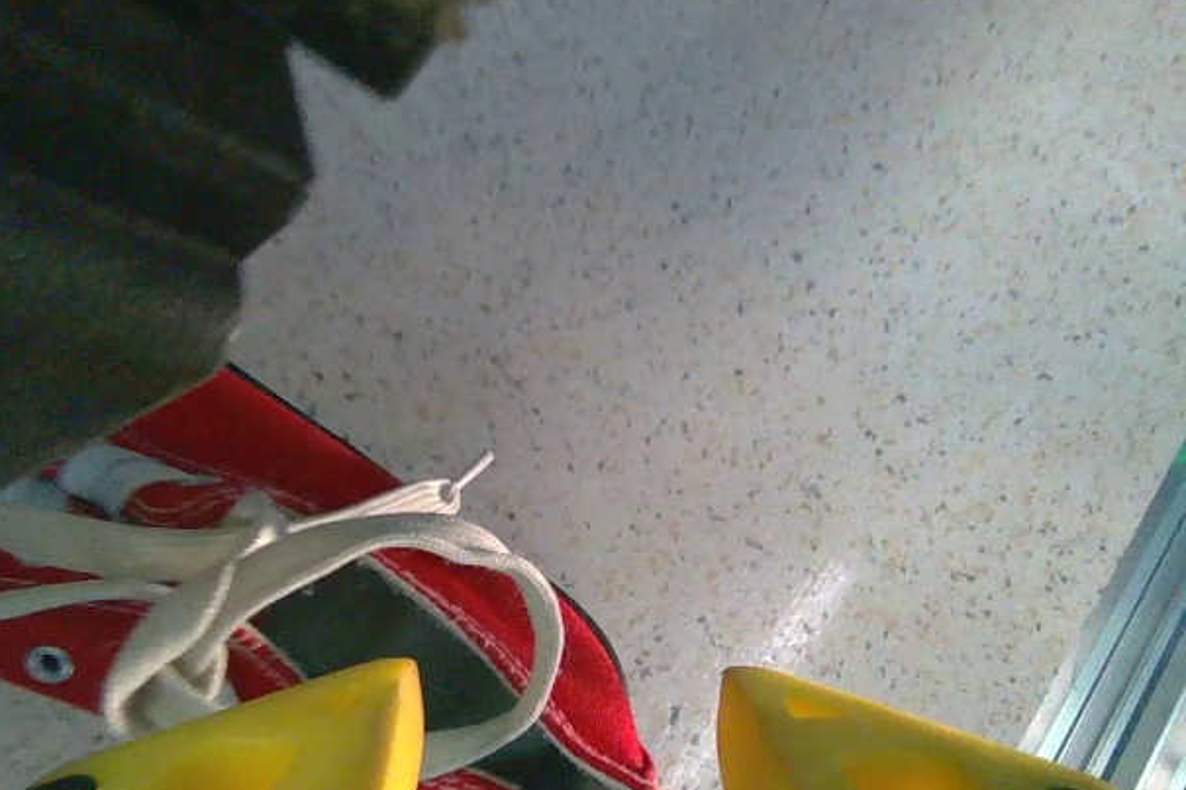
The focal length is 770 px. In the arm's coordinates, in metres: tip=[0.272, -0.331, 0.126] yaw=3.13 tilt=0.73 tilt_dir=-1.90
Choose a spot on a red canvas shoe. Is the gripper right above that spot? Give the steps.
Red canvas shoe: pixel (216, 555)
Going straight down, the gripper lands at: (491, 664)
Gap right in the picture ≈ -0.048 m
Gap up in the picture ≈ 0.019 m
Picture right, in the arm's axes = (cos(yaw), sin(yaw)) = (cos(3.13), sin(3.13)) = (-1.000, 0.012)
Picture up, in the arm's axes = (-sin(yaw), cos(yaw)) = (-0.012, -1.000)
Move = gap right × picture right + gap up × picture up = -0.048 × (-1.000, 0.012) + 0.019 × (-0.012, -1.000) = (0.048, -0.020) m
Target = tip + move = (0.272, -0.331) + (0.048, -0.020) = (0.320, -0.351) m
Length of the move = √(0.048² + (-0.020)²) = 0.052 m
Lined up (within 0.02 m)? 0.052 ≥ 0.02, so no
